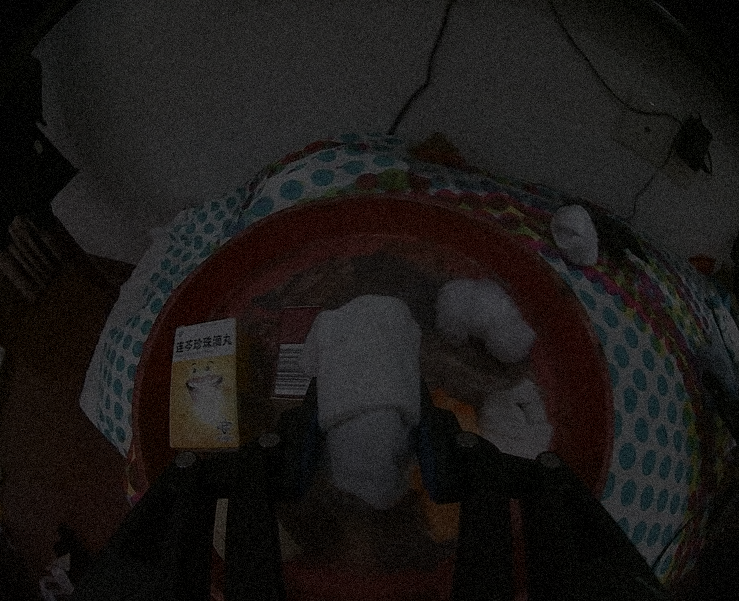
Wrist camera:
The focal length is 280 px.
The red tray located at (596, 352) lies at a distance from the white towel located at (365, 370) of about 6.6 inches.
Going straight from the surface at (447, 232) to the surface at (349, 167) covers 5.2 inches.
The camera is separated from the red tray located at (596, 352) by 5.9 inches.
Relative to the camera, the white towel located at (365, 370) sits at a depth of 3.8 inches.
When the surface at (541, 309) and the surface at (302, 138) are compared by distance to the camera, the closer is the surface at (541, 309).
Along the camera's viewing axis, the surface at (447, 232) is 9.3 inches out.
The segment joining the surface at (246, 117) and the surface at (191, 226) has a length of 9.3 inches.
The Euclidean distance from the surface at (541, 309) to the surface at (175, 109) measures 24.3 inches.
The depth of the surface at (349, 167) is 11.0 inches.
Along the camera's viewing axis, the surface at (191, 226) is 17.9 inches out.
